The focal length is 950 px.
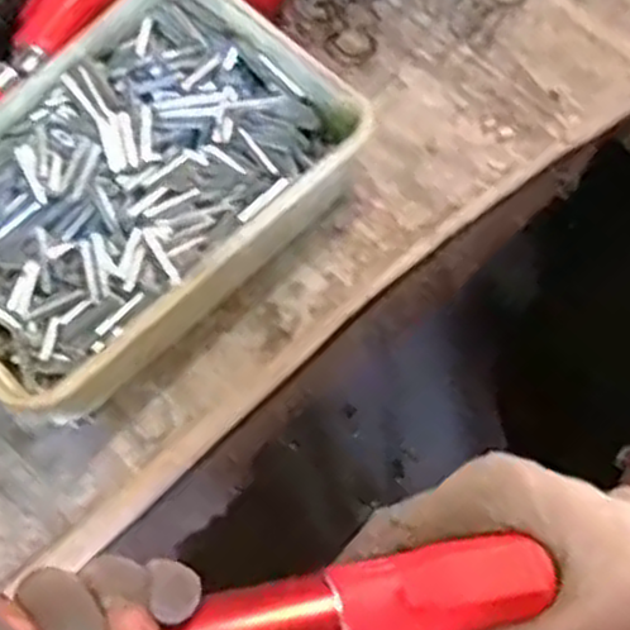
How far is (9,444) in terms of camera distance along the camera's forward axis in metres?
0.400

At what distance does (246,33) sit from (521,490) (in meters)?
0.248

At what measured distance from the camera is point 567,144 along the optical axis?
0.441m

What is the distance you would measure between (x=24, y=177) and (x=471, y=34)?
0.222 m

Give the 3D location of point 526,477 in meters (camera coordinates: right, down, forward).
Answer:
(0.071, 0.055, 0.317)

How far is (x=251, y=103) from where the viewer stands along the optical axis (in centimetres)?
43.5

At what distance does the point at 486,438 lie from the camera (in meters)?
0.929

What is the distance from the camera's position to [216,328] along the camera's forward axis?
1.376 feet

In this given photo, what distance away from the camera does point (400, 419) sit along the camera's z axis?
96.8cm

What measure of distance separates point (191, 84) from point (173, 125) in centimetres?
2.2

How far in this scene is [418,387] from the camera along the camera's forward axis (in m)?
0.944

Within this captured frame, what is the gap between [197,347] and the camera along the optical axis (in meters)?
0.415

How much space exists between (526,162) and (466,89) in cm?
5.1

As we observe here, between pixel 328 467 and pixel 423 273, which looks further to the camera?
pixel 328 467

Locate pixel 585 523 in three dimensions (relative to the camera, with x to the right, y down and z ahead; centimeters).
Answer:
(8.9, 6.9, 31.1)

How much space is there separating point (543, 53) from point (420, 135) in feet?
0.246

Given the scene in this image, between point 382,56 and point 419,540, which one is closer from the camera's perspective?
point 419,540

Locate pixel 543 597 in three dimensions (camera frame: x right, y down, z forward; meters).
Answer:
(0.071, 0.088, 0.292)

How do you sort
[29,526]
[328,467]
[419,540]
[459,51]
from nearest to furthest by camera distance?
1. [419,540]
2. [29,526]
3. [459,51]
4. [328,467]

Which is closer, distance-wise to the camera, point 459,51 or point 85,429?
point 85,429

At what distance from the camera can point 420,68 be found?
472 mm

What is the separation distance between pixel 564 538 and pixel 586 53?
260 millimetres

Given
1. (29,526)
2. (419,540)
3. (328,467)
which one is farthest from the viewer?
(328,467)
